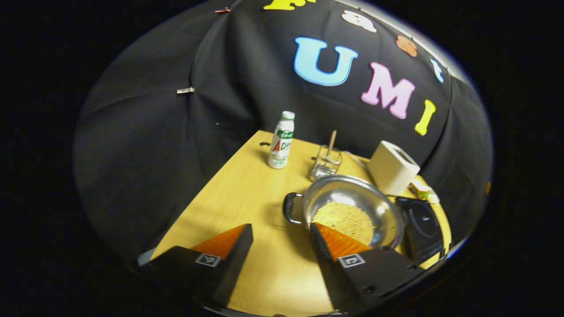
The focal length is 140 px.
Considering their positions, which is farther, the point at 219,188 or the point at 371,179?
the point at 371,179

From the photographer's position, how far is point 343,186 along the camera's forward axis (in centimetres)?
37.5

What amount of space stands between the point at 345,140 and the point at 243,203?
0.718m

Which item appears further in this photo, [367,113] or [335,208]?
[367,113]

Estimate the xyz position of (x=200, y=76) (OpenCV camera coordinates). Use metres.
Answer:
(-0.435, -0.495, 0.502)

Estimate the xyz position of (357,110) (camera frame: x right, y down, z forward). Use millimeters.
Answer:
(403, -327, 677)

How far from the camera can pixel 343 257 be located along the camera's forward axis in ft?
0.218

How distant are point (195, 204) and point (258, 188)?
0.560ft

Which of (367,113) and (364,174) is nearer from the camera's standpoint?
(364,174)

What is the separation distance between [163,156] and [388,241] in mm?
918

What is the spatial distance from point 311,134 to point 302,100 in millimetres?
228

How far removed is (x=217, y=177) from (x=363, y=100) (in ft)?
2.645

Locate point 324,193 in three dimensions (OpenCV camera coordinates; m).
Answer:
(0.103, 0.094, 0.358)

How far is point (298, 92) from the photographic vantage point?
25.78 inches

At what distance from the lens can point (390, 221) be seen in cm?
27.6

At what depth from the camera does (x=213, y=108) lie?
0.641 m

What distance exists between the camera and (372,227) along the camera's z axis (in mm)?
296

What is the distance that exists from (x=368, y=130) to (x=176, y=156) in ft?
3.553

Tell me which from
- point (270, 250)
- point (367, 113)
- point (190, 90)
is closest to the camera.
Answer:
point (270, 250)

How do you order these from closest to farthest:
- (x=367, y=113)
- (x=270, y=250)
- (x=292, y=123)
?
1. (x=270, y=250)
2. (x=292, y=123)
3. (x=367, y=113)

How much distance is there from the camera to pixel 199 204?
0.882 feet

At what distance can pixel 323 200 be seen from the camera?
357 mm

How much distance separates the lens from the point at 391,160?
1.438 feet
